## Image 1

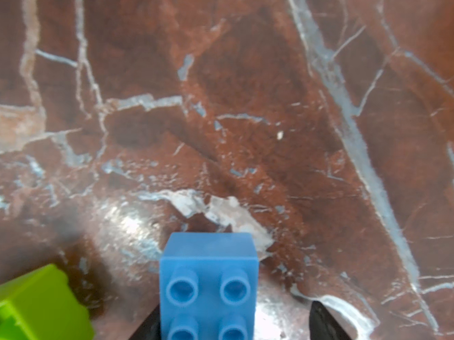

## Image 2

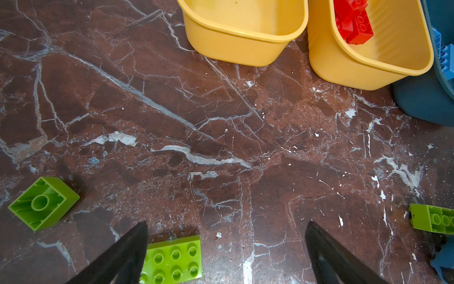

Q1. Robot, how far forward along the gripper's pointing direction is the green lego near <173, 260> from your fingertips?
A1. About 2.8 centimetres along the axis.

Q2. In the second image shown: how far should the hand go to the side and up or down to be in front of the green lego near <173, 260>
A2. Correction is 5.0 centimetres to the left and 7.7 centimetres down.

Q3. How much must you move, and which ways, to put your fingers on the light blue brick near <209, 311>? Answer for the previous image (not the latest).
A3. Roughly 0.9 centimetres to the left, 2.1 centimetres up and 1.3 centimetres back.

